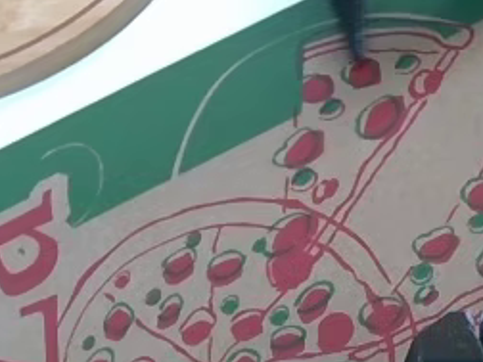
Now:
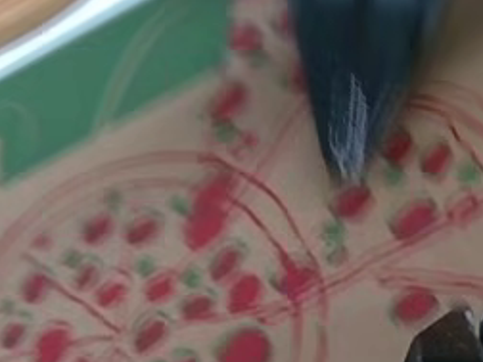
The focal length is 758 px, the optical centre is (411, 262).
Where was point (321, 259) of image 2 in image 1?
[409, 299]
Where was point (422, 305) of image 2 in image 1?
out of view
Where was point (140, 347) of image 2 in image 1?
out of view
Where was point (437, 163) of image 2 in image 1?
out of view
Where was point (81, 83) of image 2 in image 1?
[150, 126]
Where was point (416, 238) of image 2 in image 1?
out of view
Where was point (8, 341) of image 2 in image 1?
out of view
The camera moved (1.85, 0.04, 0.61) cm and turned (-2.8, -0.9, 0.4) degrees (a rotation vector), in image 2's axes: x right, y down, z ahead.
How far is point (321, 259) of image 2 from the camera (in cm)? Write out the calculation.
In image 1: (409, 299)
Lens distortion: small
Corrected for the turn = (409, 299) rotated by (2.8, 0.9, -0.4) degrees = (421, 262)
Parallax in x = 421 - 321 = 100 px
Pixels from centre = 421 - 411 = 10 px
Depth = (focal length × move right - pixels from centre × move ahead) / parallax = (758 × 1.85 - 10 × 0.61) / 100 = (1402.3 - 6.1) / 100 = 1396.2 / 100 = 14.0 cm
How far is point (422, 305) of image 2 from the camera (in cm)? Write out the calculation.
In image 1: out of view, so can't triangulate
Depth by eye ≈ 12.4 cm
